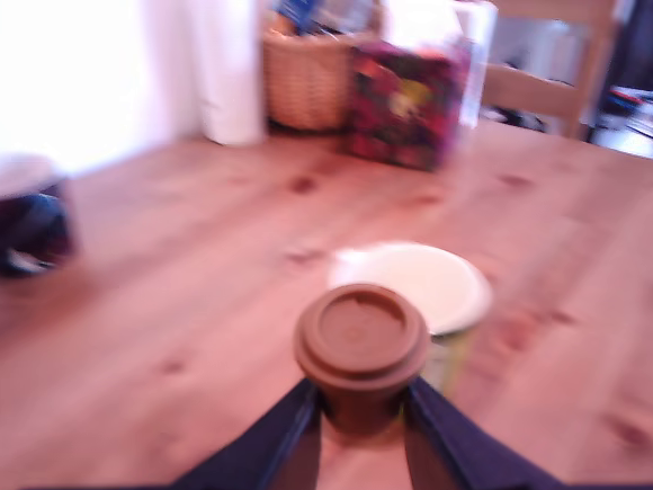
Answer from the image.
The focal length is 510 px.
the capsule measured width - 3 centimetres
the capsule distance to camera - 11 centimetres
